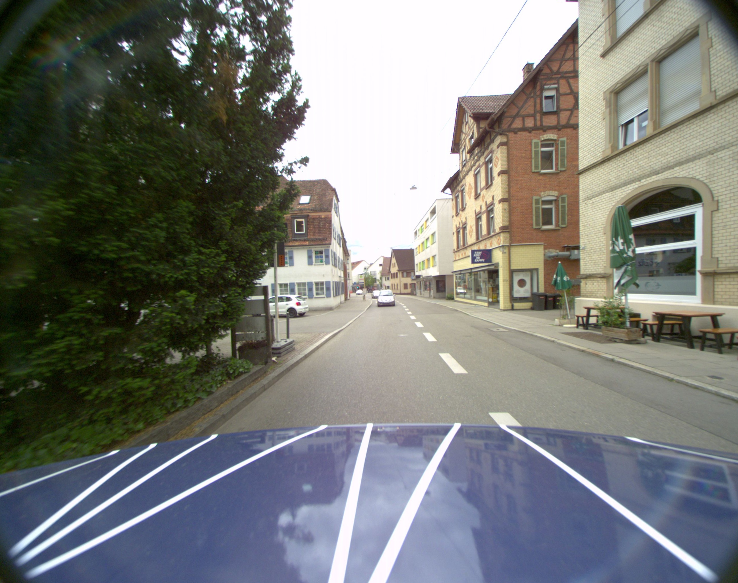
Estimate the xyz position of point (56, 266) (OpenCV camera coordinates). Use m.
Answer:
(-2.16, -0.19, 1.78)

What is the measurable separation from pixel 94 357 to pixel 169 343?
1.62 ft

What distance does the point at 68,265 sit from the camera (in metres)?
1.82

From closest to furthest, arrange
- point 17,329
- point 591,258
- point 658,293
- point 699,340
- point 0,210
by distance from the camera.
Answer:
point 0,210 < point 17,329 < point 699,340 < point 658,293 < point 591,258

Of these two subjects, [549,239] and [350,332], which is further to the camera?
[549,239]

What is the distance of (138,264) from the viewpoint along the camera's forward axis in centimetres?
217

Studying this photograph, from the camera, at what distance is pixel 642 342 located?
617 cm

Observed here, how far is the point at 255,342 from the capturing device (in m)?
5.16

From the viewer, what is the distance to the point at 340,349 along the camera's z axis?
7584 millimetres

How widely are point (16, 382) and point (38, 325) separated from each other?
780mm

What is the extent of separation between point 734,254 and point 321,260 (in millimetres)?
20254

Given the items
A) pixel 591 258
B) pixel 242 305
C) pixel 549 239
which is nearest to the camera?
pixel 242 305

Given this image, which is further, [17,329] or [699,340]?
[699,340]

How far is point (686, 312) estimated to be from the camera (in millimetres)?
6434

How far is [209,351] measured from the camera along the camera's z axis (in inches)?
126

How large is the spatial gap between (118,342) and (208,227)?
1.50m

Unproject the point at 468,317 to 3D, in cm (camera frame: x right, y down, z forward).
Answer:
(574, 134, 1514)

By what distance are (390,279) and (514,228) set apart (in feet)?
190

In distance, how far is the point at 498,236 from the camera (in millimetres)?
15909

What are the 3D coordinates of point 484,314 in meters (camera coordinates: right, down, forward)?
(6.68, 1.21, 15.18)

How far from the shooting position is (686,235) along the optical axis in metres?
9.05

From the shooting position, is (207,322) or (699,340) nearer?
(207,322)

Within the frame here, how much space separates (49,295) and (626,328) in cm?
999
